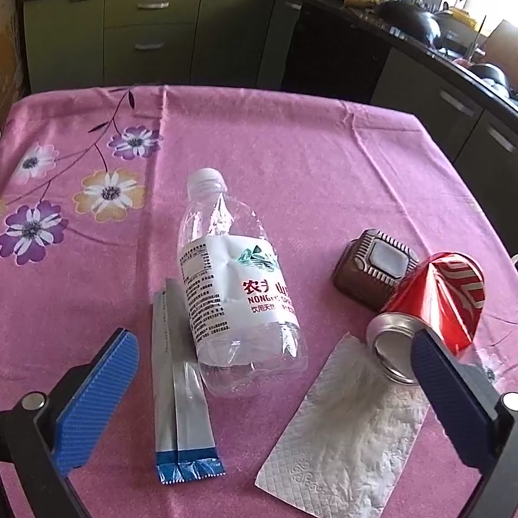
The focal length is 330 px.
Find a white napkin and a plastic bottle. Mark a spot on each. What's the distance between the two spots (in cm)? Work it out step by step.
White napkin: pixel (340, 455), depth ≈ 17.9 cm
Plastic bottle: pixel (242, 311), depth ≈ 16.7 cm
Gap across the image ≈ 11.8 cm
Depth gap = 17.9 - 16.7 = 1.2 cm
Total distance = √(gap across the image² + depth gap²) = √(11.8² + 1.2²) = 11.9 cm
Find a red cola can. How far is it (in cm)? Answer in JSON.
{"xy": [442, 294], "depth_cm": 21.4}
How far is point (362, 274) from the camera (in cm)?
25.3
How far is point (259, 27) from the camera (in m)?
1.507
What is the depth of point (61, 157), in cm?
30.4
